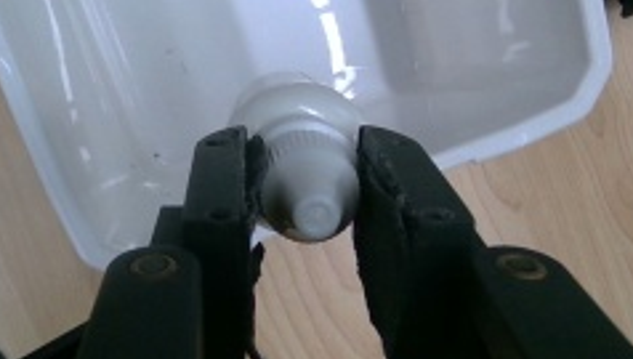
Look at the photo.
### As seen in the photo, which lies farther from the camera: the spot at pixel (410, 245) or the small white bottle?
small white bottle

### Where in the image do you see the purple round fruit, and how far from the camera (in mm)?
not in frame

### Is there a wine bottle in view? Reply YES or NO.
NO

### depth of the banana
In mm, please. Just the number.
banana not visible

